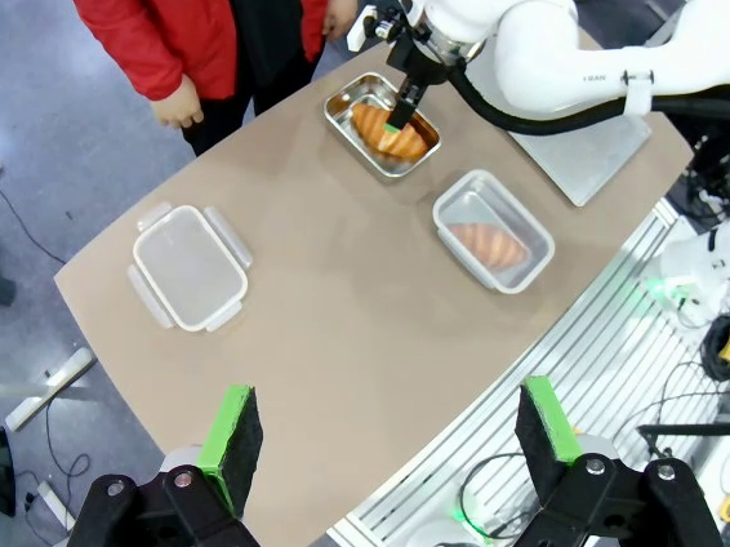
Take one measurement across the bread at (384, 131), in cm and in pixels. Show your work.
True size: about 13.6 cm
Edges: (353, 115), (424, 151)
Size in pixels = sqrt((424 - 353)^2 + (151 - 115)^2) = 80 px
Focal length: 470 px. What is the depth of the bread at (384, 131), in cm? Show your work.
Depth = focal length * true size / size in pixels = 470 * 13.6 / 80 = 79.9 cm
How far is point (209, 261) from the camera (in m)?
0.692
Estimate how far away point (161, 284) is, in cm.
67.1
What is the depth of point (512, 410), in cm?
85.5
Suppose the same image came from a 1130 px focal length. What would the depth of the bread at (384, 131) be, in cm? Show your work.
Depth = focal length * true size / size in pixels = 1130 * 13.6 / 80 = 192.1 cm
